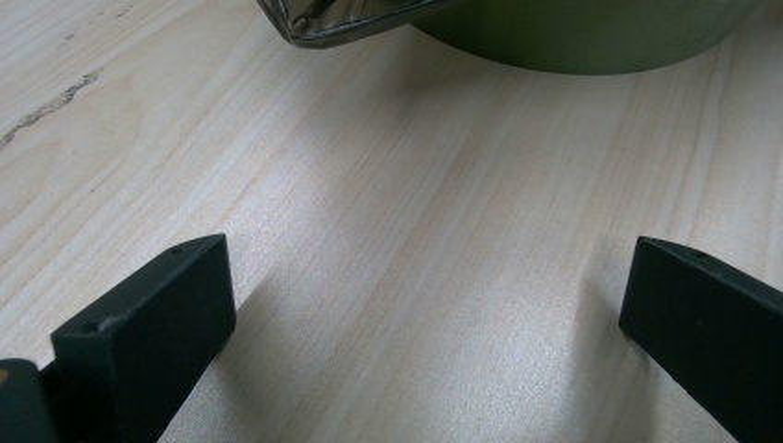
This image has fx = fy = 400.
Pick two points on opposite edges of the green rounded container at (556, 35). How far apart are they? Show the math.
True size ≈ 9.6 cm
Edge pixels: (436, 36), (722, 36)
Size in the image = 722 − 436 = 286 px
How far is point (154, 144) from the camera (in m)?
0.120
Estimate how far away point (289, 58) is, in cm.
13.6
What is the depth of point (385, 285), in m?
0.101
